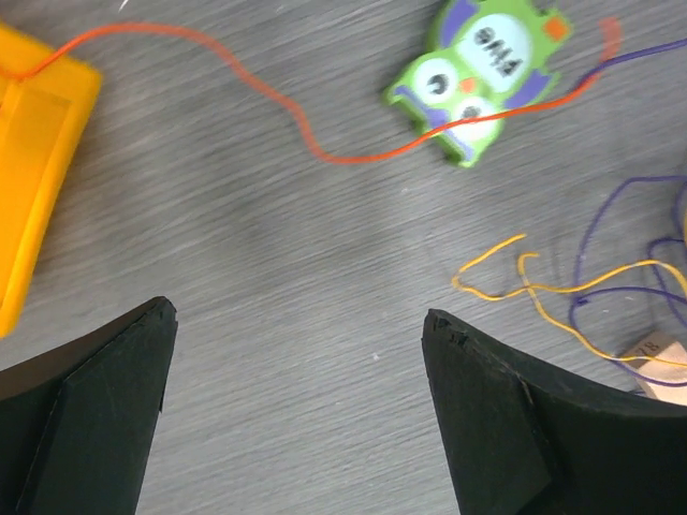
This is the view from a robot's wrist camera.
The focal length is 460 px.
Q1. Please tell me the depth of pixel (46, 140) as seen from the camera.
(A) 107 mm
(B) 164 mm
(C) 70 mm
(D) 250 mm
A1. B

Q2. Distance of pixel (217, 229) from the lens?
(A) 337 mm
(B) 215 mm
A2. B

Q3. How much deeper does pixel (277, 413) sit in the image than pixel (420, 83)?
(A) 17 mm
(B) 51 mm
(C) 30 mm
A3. B

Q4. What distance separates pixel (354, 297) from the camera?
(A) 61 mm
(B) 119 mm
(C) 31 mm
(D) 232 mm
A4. D

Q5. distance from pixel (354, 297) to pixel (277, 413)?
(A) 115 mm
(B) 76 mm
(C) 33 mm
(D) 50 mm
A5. B

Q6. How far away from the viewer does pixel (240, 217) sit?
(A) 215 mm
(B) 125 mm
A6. A

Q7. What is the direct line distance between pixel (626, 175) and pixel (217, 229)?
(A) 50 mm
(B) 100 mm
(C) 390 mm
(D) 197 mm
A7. D

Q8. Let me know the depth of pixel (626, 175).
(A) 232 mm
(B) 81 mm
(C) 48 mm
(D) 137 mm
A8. A

